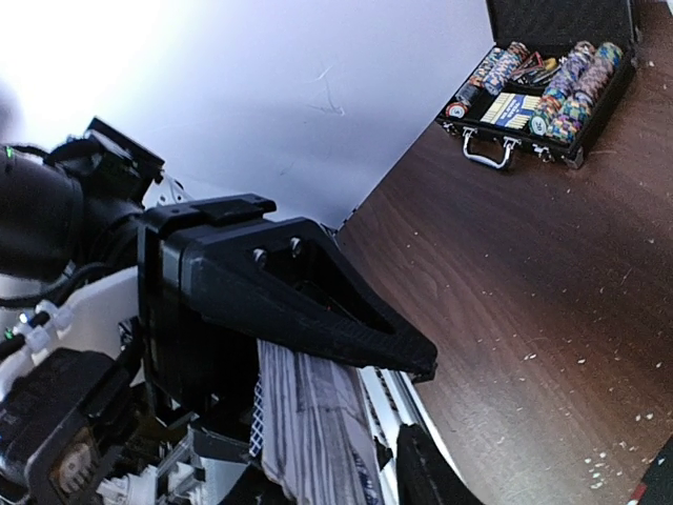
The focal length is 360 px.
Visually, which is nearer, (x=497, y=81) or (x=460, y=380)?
(x=460, y=380)

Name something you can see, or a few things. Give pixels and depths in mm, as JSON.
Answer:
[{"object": "open black case", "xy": [557, 21], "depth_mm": 405}]

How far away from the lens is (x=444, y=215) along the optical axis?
1.642 ft

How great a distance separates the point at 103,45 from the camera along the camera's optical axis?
0.50m

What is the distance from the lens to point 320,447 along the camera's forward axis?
75 mm

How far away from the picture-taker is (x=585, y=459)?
20.7 centimetres

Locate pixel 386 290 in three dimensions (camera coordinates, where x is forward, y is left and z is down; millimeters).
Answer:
(515, -65, 60)

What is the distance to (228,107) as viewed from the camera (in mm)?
627

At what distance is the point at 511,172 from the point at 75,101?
0.80 m

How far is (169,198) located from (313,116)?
353 millimetres

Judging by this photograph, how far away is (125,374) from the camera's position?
0.09 m

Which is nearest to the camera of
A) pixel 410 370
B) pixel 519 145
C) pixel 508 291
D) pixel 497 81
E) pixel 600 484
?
pixel 410 370

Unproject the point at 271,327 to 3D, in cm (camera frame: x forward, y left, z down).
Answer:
(9.9, 2.0, 2.2)

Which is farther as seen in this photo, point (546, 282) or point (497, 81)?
point (497, 81)

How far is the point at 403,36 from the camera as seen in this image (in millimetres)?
620

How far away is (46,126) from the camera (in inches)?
21.42

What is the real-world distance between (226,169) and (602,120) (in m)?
0.65

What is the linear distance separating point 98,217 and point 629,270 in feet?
1.32
